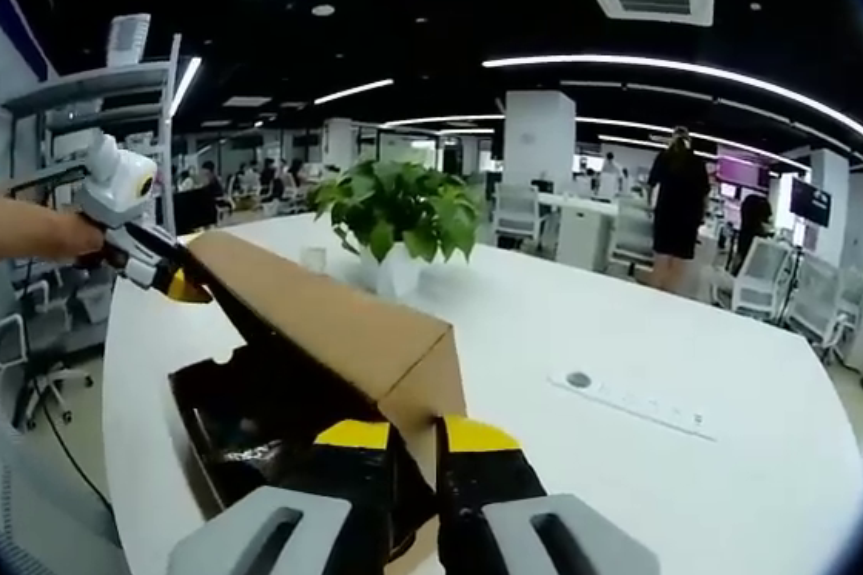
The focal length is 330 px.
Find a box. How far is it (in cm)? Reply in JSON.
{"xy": [199, 429], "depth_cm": 25.2}
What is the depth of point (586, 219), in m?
2.71
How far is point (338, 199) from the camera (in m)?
0.66
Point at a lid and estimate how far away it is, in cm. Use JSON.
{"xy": [322, 321], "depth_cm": 13.0}
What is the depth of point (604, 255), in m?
2.83
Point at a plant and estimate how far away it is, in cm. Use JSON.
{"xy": [399, 219], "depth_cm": 64.0}
